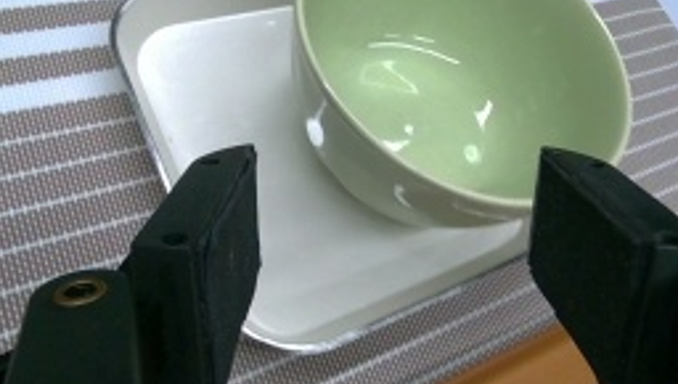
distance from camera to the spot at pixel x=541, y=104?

~22.9 cm

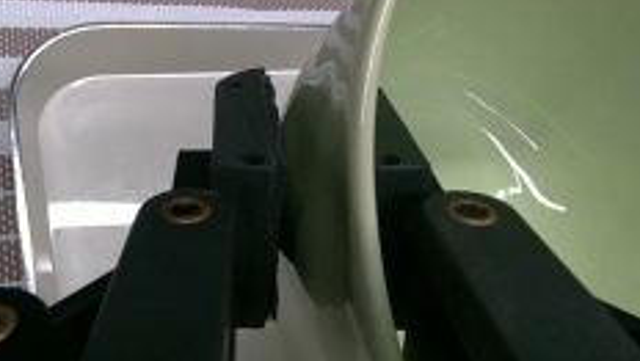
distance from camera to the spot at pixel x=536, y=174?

~15.9 cm

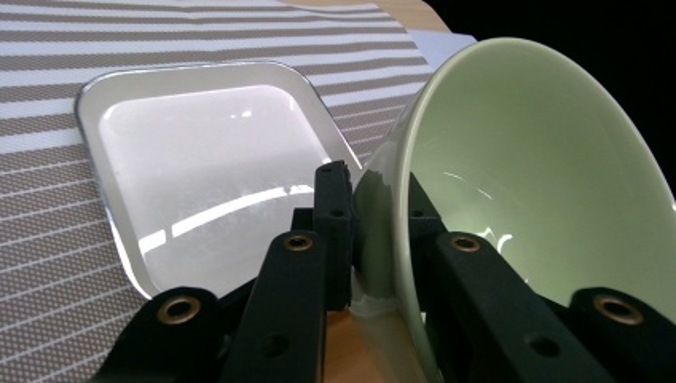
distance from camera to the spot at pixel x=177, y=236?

~18.5 cm

